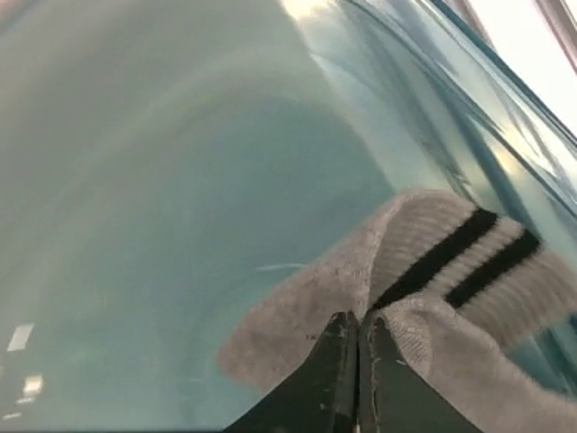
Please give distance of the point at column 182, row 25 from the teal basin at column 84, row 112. approx. 52 millimeters
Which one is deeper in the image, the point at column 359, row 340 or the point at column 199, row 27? the point at column 199, row 27
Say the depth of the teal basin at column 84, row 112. approx. 249 millimeters
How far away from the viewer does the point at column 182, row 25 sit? approx. 236 millimeters
